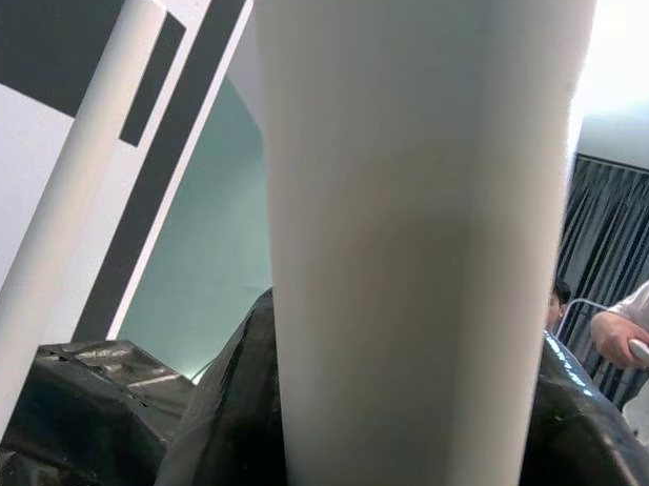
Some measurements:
For this image, determine the depth of the spot at column 525, row 447. Give it in centimeters. Format: JSON -> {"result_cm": 6.2}
Quick check: how far is the spot at column 254, row 393 from the spot at column 525, row 447? Give it in centimeters. Format: JSON -> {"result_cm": 4.0}
Straight-line distance, the spot at column 356, row 450 to the spot at column 487, row 118? Give it in centimeters. Format: JSON -> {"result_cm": 4.4}
